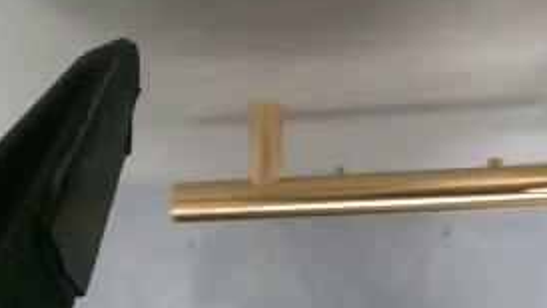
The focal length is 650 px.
Depth of the point at (448, 223) from the viewer, in millimetres? Roughly is fine.
Answer:
The point at (448, 223) sits 608 mm from the camera.
is the point at (532, 237) more distant from the lens than the point at (136, 233)
Write 1 for yes and 0 for no.
Answer:
0
What depth would a depth sensor at the camera report for the point at (360, 249), in millimetres? Roughly is fine.
Answer:
The distance between the lens and the point at (360, 249) is 630 mm.
Find the depth of the point at (316, 289). Give it in millimetres. Roughly is fine.
Answer:
The range from the camera to the point at (316, 289) is 637 mm.
